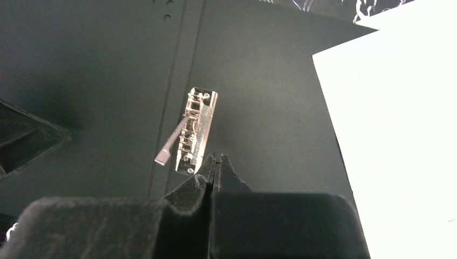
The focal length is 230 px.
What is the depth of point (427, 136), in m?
0.259
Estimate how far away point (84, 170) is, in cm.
27.5
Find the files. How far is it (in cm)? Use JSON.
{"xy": [399, 135], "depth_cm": 26.0}
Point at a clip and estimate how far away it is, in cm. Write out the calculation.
Position in the image: (196, 129)
Edges: (175, 168), (213, 91)
Apparent size = sqrt((213 - 175)**2 + (168 - 91)**2) = 86 px
True size ~ 9.8 cm
Distance from the camera = focal length * true size / apparent size = 230 * 9.8 / 86 = 26.2 cm
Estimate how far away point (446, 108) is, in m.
0.254
